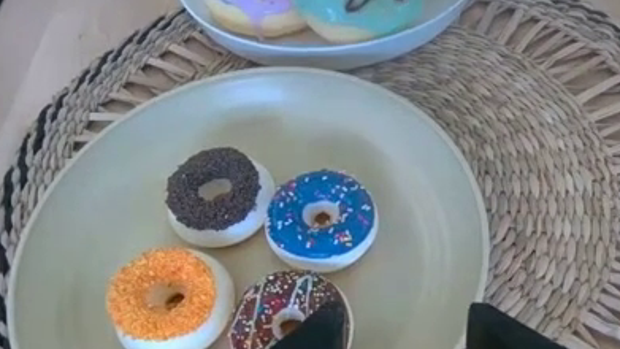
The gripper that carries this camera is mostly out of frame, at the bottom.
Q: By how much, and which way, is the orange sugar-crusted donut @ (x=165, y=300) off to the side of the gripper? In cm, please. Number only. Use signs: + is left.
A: +9
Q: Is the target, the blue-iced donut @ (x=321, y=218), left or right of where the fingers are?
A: left
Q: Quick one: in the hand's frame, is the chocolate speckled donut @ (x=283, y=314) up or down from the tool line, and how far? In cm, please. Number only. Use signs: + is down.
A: +4
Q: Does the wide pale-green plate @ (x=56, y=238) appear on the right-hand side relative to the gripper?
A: No.
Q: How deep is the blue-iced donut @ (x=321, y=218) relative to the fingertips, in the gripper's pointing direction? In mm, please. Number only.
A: 118
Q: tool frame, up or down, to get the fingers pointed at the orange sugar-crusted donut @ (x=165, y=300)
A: down
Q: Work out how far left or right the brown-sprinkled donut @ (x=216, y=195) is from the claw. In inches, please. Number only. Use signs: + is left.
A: +3
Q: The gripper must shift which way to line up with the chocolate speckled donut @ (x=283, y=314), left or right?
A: left
